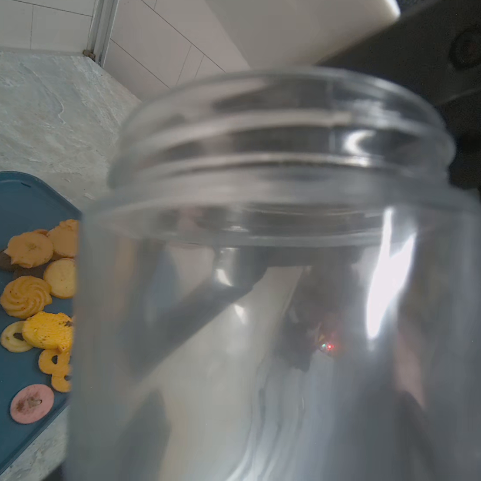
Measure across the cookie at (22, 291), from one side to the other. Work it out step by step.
True size ≈ 3.9 cm
Edge pixels: (16, 278), (34, 314)
Apparent size = √((34 − 16)² + (314 − 278)²) = 40 px
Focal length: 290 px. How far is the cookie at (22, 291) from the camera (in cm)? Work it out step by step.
Depth = focal length × true size ÷ apparent size = 290 × 3.9 ÷ 40 = 28.3 cm
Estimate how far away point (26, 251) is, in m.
0.318
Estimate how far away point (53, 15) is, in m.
0.612
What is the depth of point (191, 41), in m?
0.684
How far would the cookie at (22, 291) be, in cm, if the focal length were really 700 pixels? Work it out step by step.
Depth = focal length × true size ÷ apparent size = 700 × 3.9 ÷ 40 = 68.2 cm
